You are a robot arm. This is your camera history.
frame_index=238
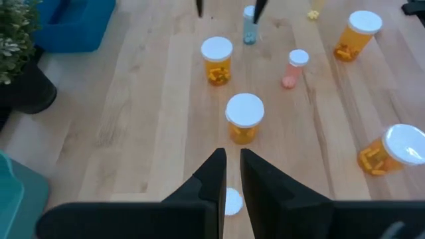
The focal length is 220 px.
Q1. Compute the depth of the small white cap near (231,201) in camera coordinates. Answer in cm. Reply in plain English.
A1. Roughly 21 centimeters from the viewpoint.

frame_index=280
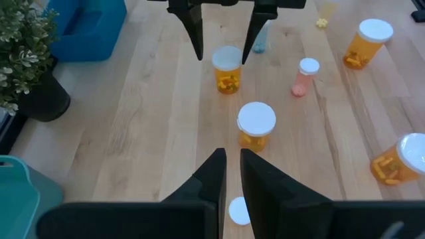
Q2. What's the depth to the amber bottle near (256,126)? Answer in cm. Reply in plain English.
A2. 25 centimeters.

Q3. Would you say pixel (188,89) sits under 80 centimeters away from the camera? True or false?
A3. true

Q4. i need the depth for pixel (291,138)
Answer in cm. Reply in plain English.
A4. Estimated at 31 centimeters.

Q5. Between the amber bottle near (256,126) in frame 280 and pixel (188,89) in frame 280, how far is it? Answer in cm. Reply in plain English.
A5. That's roughly 16 centimeters.

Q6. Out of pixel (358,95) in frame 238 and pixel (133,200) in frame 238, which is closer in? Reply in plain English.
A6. Pixel (133,200) in frame 238 is nearer.

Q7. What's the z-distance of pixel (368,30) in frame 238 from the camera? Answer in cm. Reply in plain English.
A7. I'd estimate 30 centimeters.

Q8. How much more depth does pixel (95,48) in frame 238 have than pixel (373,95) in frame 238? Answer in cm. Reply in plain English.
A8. Roughly 9 centimeters farther from the camera.

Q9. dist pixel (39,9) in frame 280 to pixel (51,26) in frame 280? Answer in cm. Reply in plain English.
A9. That's roughly 2 centimeters.

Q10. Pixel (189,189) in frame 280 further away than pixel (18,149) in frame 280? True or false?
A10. false

